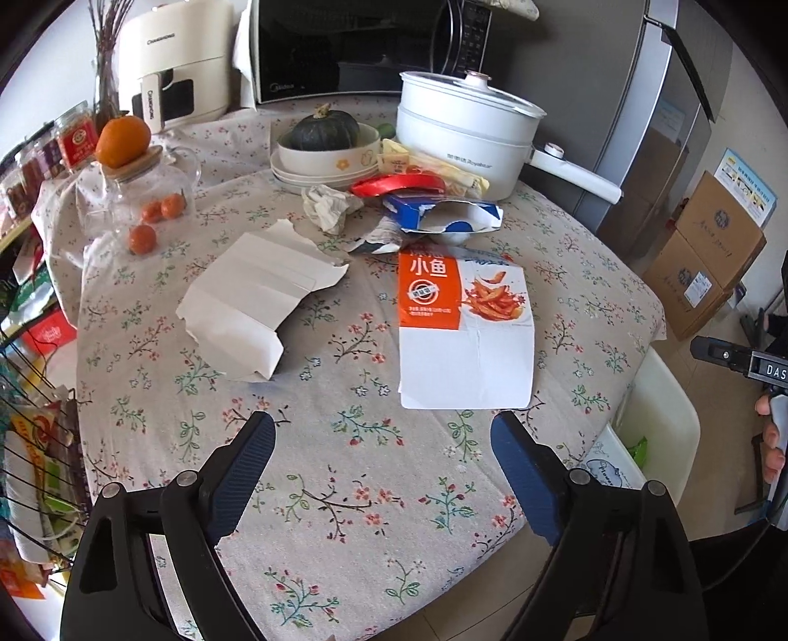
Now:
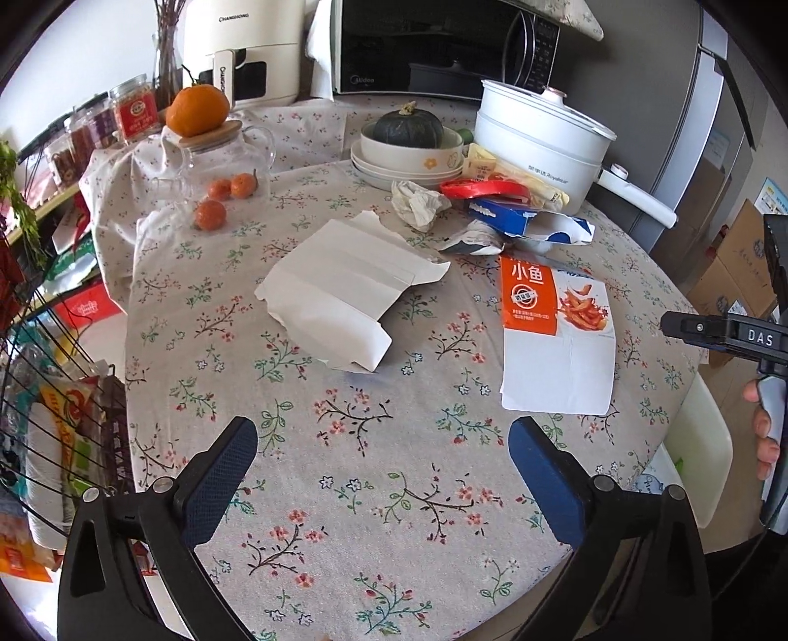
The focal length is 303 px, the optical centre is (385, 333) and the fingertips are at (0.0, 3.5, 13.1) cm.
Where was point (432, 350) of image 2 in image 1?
[330, 354]
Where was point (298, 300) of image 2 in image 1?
[210, 316]
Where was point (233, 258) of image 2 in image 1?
[160, 280]
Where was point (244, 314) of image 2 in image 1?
[167, 334]
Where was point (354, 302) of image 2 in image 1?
[255, 315]
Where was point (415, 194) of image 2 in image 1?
[323, 197]
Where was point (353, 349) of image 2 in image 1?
[253, 359]
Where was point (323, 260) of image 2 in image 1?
[233, 274]
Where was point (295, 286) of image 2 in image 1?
[207, 303]
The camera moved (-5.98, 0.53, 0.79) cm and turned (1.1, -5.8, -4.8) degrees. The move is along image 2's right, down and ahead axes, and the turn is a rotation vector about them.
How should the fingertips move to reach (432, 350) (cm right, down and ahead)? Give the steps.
Same point in image 1: (330, 354)
Lens distortion: small
Without the rotation = (330, 354) rotated by (-1.1, 5.8, 4.8) degrees = (359, 356)
Shift in x = 359 - 432 = -73 px
Pixels from centre = 359 - 385 = -26 px
Depth = (focal length * move right - pixels from centre * move ahead) / shift = (303 * (-5.98) - (-26) * 0.79) / (-73) = (-1811.94 - (-20.54)) / (-73) = -1791.4 / (-73) = 24.5 cm
Right of the camera = (x - centre x) * depth / focal length = (432 - 385) * 24.5 / 303 = 3.8 cm
Down from the camera = (y - centre y) * depth / focal length = (350 - 333) * 24.5 / 303 = 1.4 cm
Offset = (right, down, depth) - fingertips = (3.8, 1.4, 24.5) - (0.0, 3.5, 13.1) = (3.8, -2.1, 11.4) cm
Between the fingers? no
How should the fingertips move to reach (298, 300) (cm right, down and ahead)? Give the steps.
Same point in image 1: (210, 316)
Lens distortion: too large to triangulate
Estimated depth: about 25.2 cm
Right of the camera: about -7.5 cm
Down from the camera: about -2.8 cm
Offset = (right, down, depth) - fingertips = (-7.5, -2.8, 25.2) - (0.0, 3.5, 13.1) = (-7.5, -6.3, 12.1) cm
Between the fingers? no
